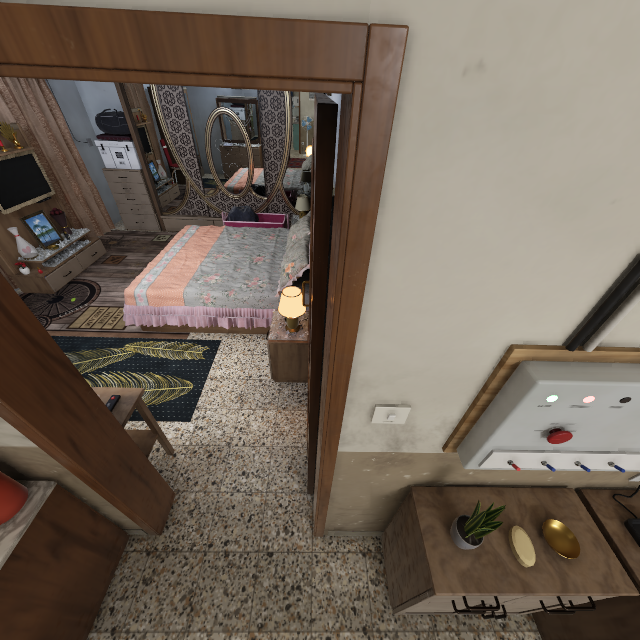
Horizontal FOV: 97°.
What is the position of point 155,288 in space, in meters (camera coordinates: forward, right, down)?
(2.621, -1.537, -0.294)

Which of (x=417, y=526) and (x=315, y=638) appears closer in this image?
(x=417, y=526)

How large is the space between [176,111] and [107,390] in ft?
13.068

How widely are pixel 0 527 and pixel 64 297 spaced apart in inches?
123.16

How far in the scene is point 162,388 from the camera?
2376 millimetres

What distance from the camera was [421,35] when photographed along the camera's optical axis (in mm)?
321

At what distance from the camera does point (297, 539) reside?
162.7 cm

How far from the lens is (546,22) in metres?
0.315

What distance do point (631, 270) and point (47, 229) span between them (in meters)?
4.900

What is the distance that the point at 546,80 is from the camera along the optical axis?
347mm

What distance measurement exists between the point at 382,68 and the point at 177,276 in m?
2.872

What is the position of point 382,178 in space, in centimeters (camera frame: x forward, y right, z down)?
(40.9, 9.1, -20.6)

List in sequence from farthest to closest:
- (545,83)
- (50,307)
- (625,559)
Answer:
(50,307)
(625,559)
(545,83)

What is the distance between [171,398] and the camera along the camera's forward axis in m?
2.305

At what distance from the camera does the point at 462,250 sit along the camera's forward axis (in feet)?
1.616

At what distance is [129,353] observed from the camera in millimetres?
2661

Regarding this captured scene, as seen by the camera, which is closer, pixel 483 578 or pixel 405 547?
pixel 483 578

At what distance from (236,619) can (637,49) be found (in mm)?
2214

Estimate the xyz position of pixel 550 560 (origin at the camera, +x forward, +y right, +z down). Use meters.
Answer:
(0.981, 0.806, 0.841)

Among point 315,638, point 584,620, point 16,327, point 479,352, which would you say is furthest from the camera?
point 315,638

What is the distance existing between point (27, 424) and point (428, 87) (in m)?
1.273

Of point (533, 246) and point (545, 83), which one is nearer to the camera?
point (545, 83)

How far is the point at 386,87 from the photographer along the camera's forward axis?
34.3cm
